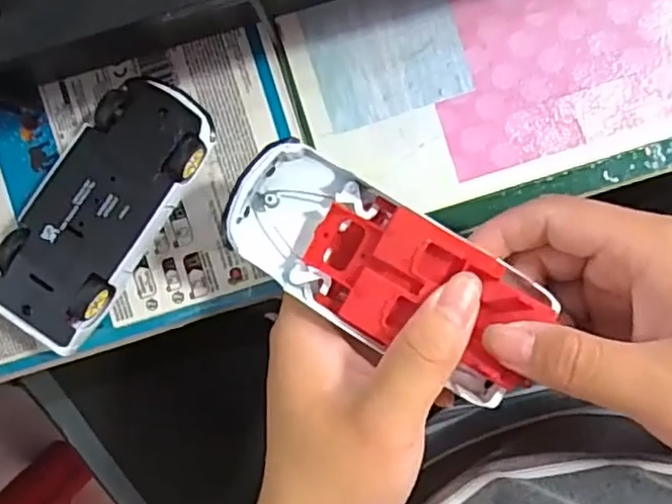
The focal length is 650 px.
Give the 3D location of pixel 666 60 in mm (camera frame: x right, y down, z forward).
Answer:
(151, -88, 306)

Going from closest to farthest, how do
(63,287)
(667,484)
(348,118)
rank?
(667,484)
(63,287)
(348,118)

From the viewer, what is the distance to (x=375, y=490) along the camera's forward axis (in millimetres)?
238

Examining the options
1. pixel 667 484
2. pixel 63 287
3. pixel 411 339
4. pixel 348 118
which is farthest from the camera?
pixel 348 118

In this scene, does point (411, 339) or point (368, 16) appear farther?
point (368, 16)

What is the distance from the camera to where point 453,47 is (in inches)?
12.20

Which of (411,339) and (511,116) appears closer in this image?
(411,339)

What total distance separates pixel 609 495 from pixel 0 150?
319 mm

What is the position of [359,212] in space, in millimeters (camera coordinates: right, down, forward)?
(9, -16, 259)

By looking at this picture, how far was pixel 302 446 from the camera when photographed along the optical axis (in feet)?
0.796

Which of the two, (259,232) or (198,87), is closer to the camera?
(259,232)

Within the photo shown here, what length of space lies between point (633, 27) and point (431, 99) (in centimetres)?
9.6

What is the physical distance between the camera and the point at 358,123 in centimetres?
31.5

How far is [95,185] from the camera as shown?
0.288 metres

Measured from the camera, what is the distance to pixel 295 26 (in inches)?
12.38

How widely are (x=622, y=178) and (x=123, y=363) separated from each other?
0.328 m

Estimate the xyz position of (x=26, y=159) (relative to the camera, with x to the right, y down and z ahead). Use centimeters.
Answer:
(-15.8, -4.7, 32.2)

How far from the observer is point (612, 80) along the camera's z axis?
0.308 m

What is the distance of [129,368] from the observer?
44.0 cm

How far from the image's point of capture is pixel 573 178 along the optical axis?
0.311 metres

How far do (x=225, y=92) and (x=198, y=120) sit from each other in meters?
0.031

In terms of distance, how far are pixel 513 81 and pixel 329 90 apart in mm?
86

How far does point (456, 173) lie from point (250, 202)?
0.106 metres
